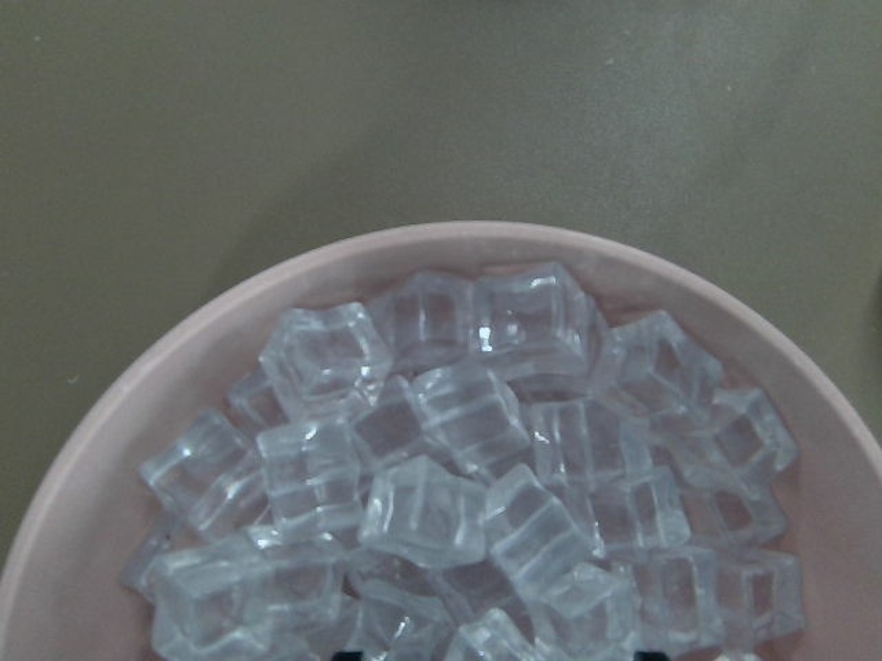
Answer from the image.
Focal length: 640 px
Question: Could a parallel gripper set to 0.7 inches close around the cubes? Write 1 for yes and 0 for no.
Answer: 0

